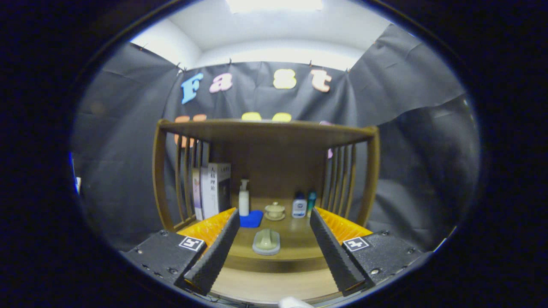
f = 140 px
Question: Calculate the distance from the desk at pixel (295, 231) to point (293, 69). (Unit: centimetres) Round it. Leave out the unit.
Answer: 140

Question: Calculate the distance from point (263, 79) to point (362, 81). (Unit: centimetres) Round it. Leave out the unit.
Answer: 83

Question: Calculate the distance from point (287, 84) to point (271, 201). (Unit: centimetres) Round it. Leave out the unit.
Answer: 103

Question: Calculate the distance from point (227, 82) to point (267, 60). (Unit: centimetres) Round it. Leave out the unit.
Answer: 52

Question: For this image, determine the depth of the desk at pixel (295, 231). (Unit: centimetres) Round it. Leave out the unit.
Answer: 43

